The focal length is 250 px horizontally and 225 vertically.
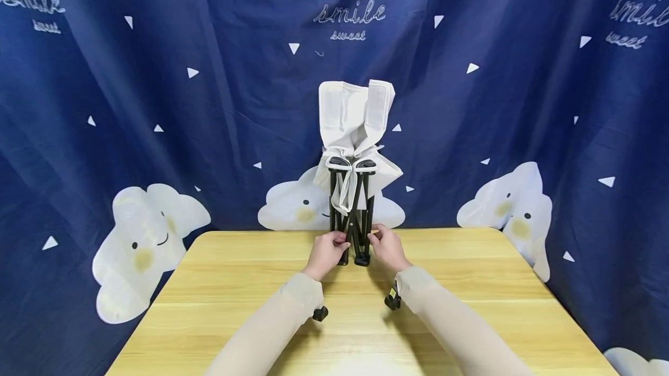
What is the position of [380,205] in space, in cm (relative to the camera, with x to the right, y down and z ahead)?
(14.4, 6.0, 77.7)

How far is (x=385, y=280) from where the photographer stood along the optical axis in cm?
64.5

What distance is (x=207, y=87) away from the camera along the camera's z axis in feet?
1.944

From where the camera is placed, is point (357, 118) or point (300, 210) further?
point (300, 210)

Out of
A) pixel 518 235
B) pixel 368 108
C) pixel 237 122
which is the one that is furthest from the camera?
pixel 518 235

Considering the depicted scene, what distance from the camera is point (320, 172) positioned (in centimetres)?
59.2

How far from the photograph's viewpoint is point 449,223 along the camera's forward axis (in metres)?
0.819

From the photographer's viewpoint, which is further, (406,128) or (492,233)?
(492,233)

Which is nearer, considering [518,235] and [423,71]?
[423,71]

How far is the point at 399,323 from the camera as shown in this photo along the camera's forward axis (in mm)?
561

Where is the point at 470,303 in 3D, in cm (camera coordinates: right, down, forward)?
(32.0, 30.3, 58.0)

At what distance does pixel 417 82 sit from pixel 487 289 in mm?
589

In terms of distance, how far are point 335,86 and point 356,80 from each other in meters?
0.091

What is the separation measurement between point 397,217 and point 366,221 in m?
0.172

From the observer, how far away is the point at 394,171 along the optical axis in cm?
55.8

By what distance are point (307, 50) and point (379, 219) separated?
1.832 feet

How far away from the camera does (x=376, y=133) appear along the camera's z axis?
21.89 inches

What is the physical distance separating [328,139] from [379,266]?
414mm

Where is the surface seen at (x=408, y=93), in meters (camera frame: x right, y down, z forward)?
(0.180, -0.254, 0.605)

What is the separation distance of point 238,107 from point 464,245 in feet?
2.531

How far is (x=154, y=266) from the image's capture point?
653 millimetres

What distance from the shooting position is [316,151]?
67.5 cm

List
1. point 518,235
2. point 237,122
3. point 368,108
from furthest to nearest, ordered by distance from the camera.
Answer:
point 518,235 → point 237,122 → point 368,108
